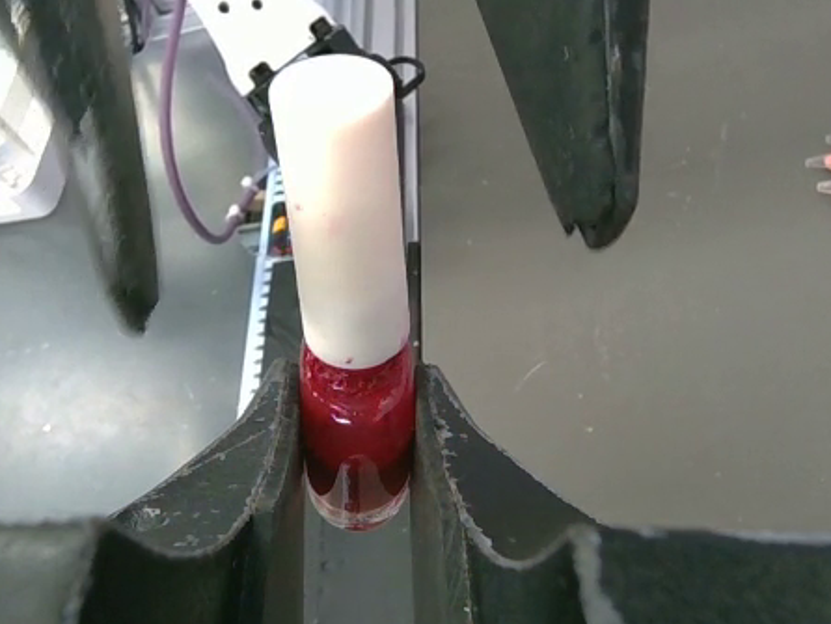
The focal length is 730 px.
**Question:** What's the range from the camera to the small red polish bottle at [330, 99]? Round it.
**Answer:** approx. 8 cm

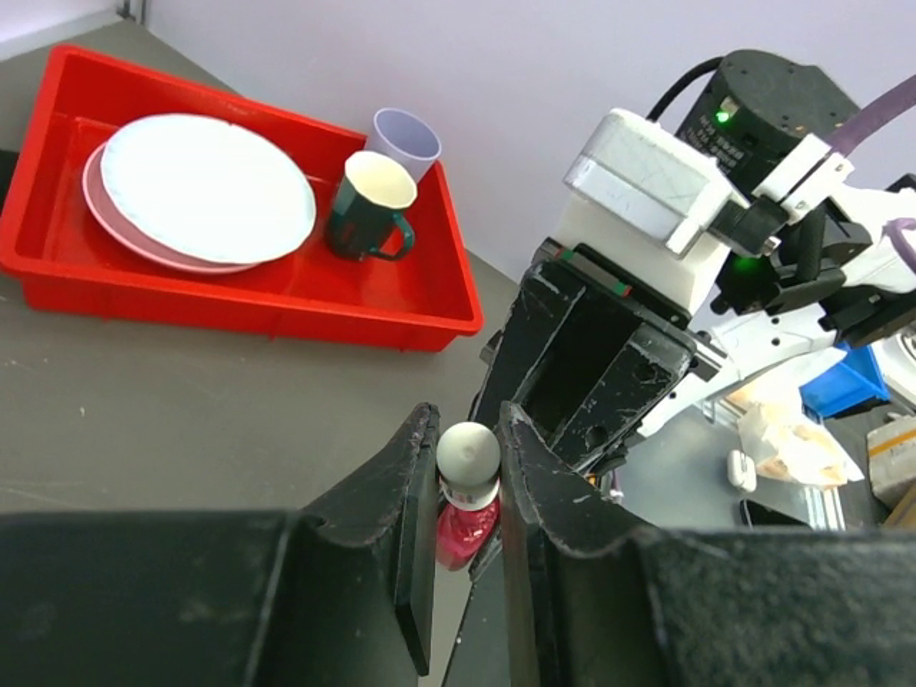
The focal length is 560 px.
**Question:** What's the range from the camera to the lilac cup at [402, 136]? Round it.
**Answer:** approx. 70 cm

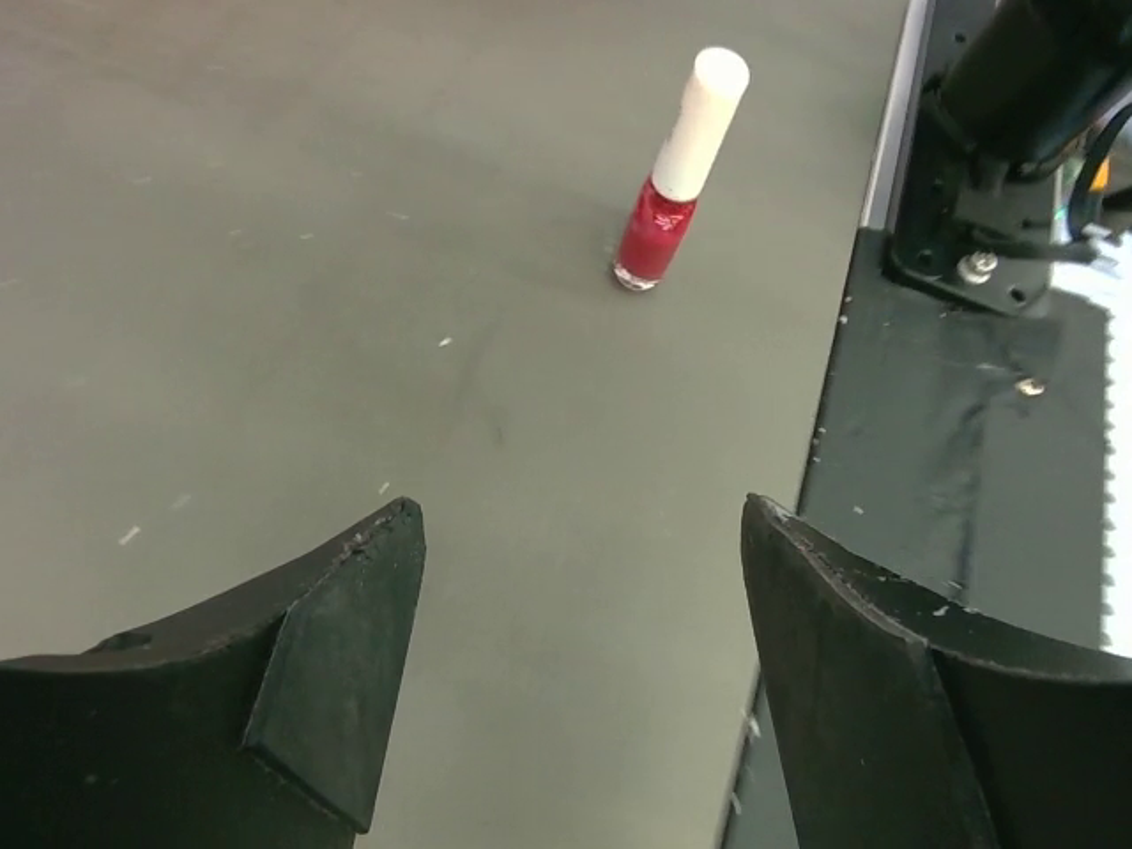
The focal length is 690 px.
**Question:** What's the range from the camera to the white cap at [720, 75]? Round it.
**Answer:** approx. 18 cm

